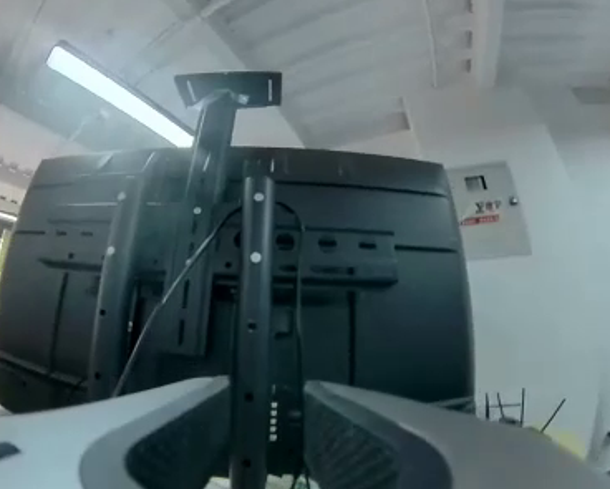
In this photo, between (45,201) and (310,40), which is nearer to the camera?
(45,201)

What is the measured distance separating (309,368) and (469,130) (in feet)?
6.306

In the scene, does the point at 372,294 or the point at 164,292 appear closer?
the point at 164,292

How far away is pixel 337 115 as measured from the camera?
2.059 m

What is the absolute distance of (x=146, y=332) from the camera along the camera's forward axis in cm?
34.2

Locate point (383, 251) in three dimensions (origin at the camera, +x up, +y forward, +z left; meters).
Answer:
(-0.011, 0.420, -0.133)

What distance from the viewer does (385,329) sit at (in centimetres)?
46.1

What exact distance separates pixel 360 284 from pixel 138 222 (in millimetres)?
372

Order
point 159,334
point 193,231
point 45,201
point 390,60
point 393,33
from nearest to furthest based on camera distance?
point 159,334 → point 193,231 → point 45,201 → point 393,33 → point 390,60

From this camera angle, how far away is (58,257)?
33.1cm

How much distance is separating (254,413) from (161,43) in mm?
1947

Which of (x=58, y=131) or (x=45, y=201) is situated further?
(x=58, y=131)

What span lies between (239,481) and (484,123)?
2201 millimetres

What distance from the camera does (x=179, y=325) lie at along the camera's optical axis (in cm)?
33.2

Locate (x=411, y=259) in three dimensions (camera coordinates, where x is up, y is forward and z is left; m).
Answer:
(-0.030, 0.516, -0.225)

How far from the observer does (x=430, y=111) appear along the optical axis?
68.02 inches

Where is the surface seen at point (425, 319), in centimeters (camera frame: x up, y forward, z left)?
(-14.8, 48.1, -24.5)

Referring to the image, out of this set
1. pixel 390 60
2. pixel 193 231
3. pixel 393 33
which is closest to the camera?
pixel 193 231

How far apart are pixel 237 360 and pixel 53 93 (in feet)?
8.123

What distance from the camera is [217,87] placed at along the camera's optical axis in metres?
0.529

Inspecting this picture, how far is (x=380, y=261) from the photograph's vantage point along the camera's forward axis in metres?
0.413

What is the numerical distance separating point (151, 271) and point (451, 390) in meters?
0.614

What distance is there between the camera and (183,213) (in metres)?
0.386
